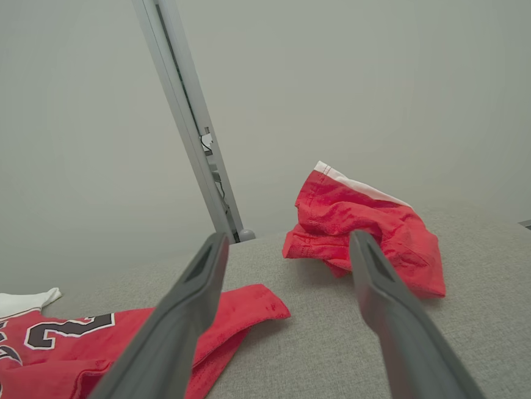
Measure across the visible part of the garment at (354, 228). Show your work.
Physical size ≈ 13.9 cm
Endpoints: (296, 207), (441, 259)
Size in the image = √((441 - 296)² + (259 - 207)²) = 154 px
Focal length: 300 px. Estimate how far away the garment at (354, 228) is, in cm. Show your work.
Distance from the camera = focal length · physical size / size in the image = 300 · 13.9 / 154 = 27.1 cm
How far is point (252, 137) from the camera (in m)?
0.665
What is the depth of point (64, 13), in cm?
53.7
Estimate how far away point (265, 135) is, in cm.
66.5
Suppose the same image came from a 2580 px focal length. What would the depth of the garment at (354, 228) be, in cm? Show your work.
Distance from the camera = focal length · physical size / size in the image = 2580 · 13.9 / 154 = 232.9 cm
